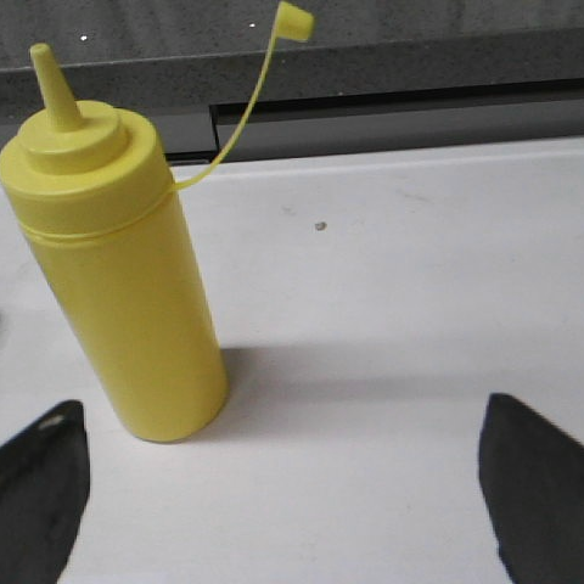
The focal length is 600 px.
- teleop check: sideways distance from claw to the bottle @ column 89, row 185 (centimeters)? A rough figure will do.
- left: 7 cm
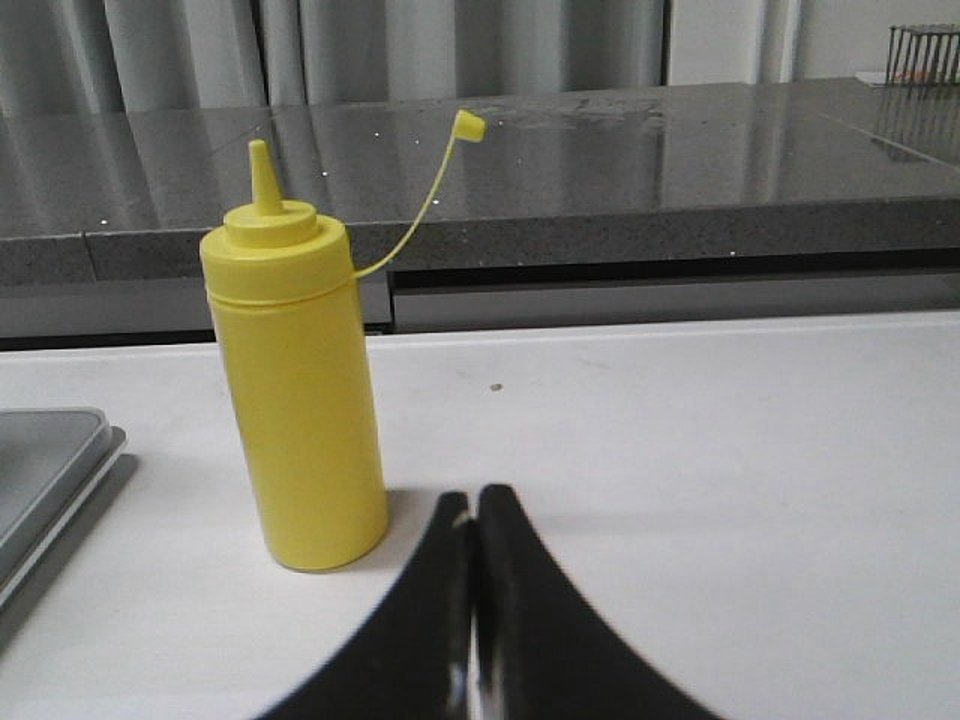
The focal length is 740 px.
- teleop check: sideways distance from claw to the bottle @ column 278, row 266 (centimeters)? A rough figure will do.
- left: 8 cm
